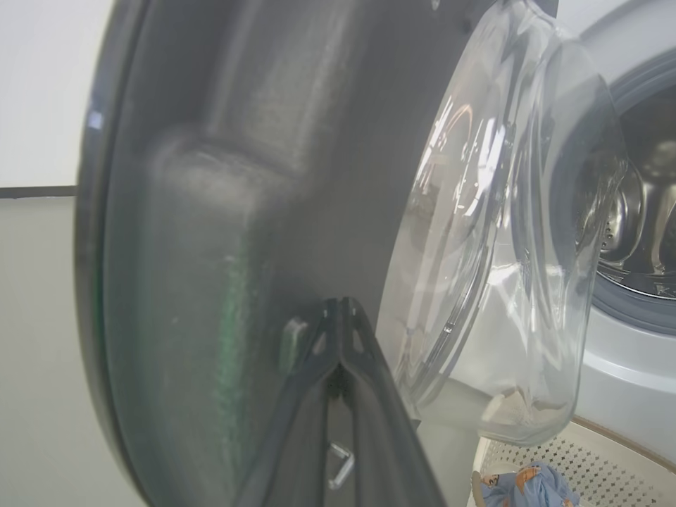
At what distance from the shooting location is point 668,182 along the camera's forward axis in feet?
1.843

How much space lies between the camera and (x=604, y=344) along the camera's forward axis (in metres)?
0.462

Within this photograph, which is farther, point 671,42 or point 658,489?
point 658,489

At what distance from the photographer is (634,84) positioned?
0.324 metres

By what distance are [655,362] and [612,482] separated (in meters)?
0.194

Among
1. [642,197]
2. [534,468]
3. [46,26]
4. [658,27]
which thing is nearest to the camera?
[658,27]

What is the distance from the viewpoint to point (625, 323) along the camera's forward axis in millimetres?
438

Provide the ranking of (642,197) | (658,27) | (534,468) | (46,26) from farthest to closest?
(46,26)
(642,197)
(534,468)
(658,27)

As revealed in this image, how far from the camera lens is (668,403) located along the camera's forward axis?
42.6 centimetres

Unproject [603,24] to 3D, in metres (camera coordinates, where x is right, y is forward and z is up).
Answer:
(0.253, 0.310, 0.219)

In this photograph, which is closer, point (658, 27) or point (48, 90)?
point (658, 27)

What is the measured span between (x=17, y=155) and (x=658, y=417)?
62.35 inches

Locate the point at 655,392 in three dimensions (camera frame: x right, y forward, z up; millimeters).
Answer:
(413, 431, -182)

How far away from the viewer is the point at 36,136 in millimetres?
1015

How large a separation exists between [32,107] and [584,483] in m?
1.534

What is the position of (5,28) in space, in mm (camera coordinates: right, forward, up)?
(-872, 870, 590)

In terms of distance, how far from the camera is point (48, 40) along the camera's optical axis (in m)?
0.911

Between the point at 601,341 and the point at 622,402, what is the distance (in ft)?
0.296

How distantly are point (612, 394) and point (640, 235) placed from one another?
32.7 centimetres

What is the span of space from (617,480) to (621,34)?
0.573 m

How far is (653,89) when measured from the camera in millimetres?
320

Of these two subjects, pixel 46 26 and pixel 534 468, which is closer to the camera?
pixel 534 468

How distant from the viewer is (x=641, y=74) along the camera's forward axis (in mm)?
315
